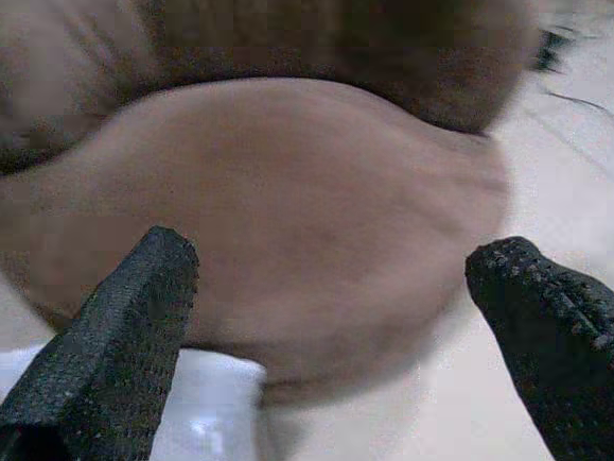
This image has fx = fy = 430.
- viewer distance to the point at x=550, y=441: 77 mm
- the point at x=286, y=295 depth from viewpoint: 454 mm
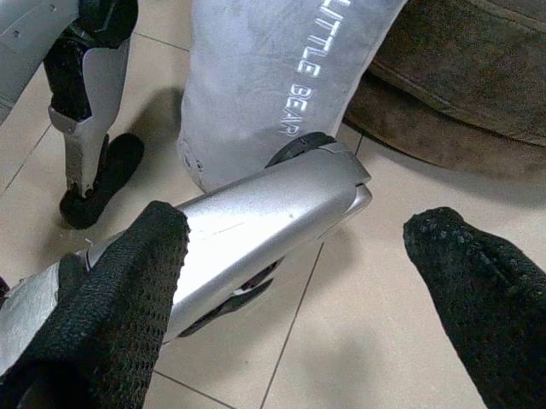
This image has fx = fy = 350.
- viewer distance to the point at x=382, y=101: 489 mm
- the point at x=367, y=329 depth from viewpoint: 561 mm
